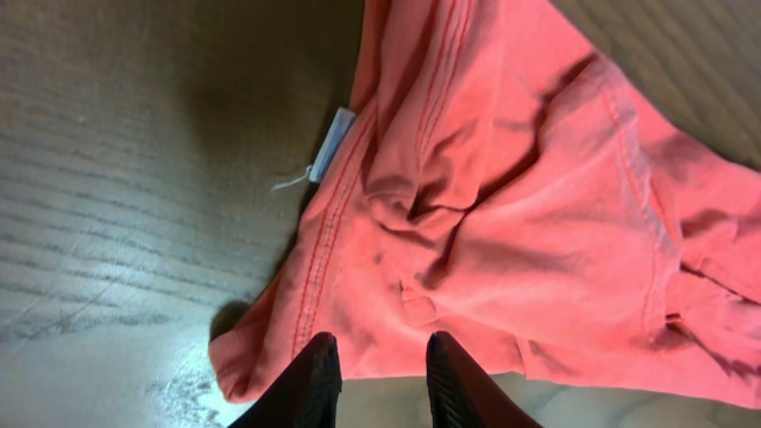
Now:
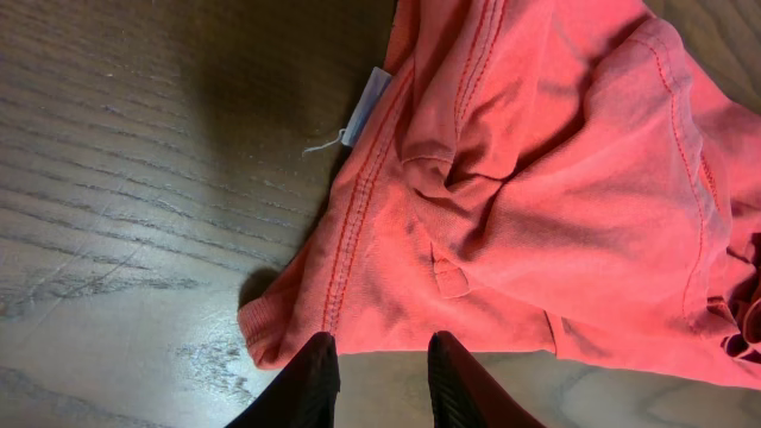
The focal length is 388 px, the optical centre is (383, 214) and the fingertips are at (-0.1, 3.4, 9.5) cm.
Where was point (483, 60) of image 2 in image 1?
[440, 101]
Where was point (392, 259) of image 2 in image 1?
[361, 290]
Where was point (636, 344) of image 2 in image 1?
[602, 361]
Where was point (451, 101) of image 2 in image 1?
[412, 139]
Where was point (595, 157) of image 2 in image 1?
[550, 188]
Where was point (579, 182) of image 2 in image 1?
[537, 211]
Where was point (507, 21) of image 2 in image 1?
[461, 66]
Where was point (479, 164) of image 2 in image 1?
[442, 196]
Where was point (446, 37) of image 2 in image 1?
[406, 80]
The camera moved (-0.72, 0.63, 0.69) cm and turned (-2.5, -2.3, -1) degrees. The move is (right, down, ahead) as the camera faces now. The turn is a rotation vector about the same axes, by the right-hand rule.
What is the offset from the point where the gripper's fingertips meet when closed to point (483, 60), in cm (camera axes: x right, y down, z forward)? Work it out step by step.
Same point in image 1: (440, 101)
Lens distortion: small
Corrected for the turn = (440, 101) rotated by (2.5, 2.3, 1) degrees = (459, 83)
Parallax in x = 459 - 483 = -24 px
Pixels from centre = 459 - 383 = 76 px
Depth = (focal length · move right - pixels from centre · move ahead) / parallax = (388 · (-0.72) - 76 · 0.69) / (-24) = (-279.36 - 52.44) / (-24) = -331.8 / (-24) = 13.8 cm
Right of the camera = (x - centre x) · depth / focal length = (483 - 383) · 13.8 / 388 = 3.6 cm
Down from the camera = (y - centre y) · depth / focal length = (60 - 214) · 13.8 / 388 = -5.5 cm
Offset = (right, down, depth) - fingertips = (3.6, -5.5, 13.8) - (-0.1, 3.4, 9.5) = (3.7, -8.9, 4.3) cm
Would closing now pinch that exact spot? no
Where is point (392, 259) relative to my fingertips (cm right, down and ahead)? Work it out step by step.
Same point in image 1: (361, 290)
Lens distortion: small
Corrected for the turn = (361, 290) rotated by (2.5, 2.3, 1) degrees = (376, 272)
Parallax in x = 376 - 392 = -16 px
Pixels from centre = 376 - 383 = -7 px
Depth = (focal length · move right - pixels from centre · move ahead) / parallax = (388 · (-0.72) - (-7) · 0.69) / (-16) = (-279.36 - (-4.83)) / (-16) = -274.53 / (-16) = 17.2 cm
Right of the camera = (x - centre x) · depth / focal length = (392 - 383) · 17.2 / 388 = 0.4 cm
Down from the camera = (y - centre y) · depth / focal length = (259 - 214) · 17.2 / 388 = 2.0 cm
Offset = (right, down, depth) - fingertips = (0.4, 2.0, 17.2) - (-0.1, 3.4, 9.5) = (0.5, -1.4, 7.7) cm
Would closing now pinch that exact spot? no
